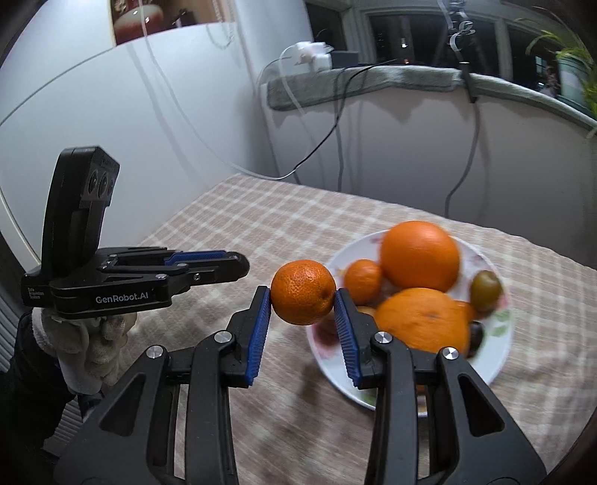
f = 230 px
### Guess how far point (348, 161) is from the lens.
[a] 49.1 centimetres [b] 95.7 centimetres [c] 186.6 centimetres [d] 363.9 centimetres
[a] 49.1 centimetres

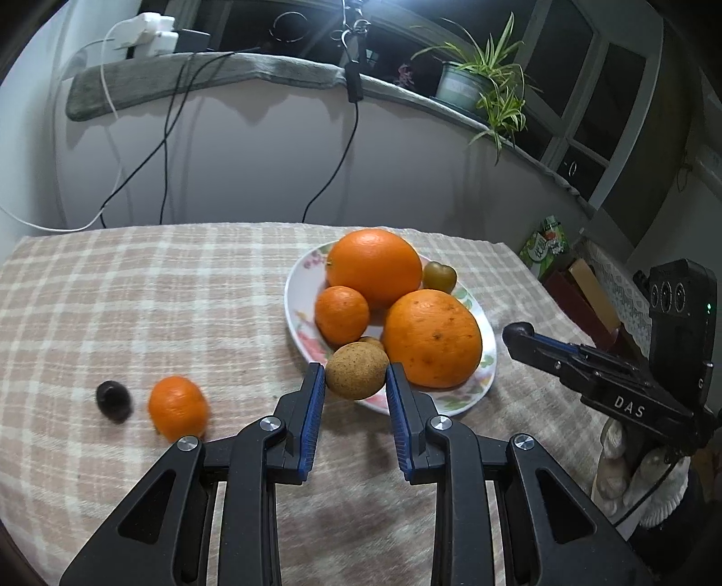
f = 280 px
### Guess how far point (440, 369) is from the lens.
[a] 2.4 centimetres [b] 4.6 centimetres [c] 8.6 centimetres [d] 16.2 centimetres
[d] 16.2 centimetres

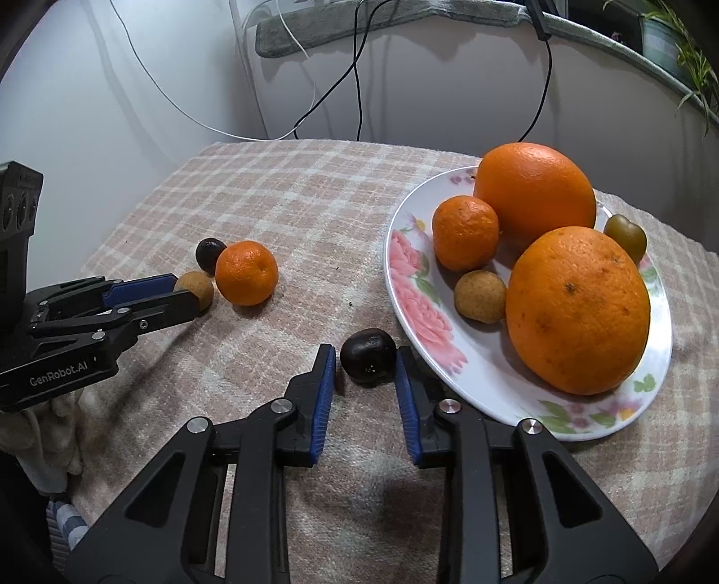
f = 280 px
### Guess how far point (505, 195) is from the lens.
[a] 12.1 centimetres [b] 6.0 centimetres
[a] 12.1 centimetres

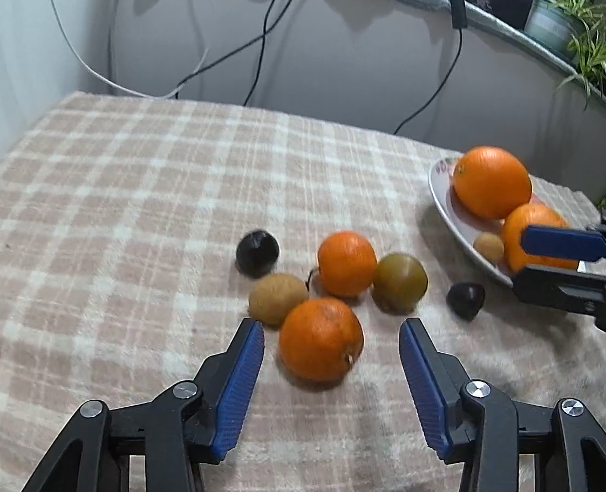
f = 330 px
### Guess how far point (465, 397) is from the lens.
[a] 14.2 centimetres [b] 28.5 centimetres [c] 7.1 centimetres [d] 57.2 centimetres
[c] 7.1 centimetres

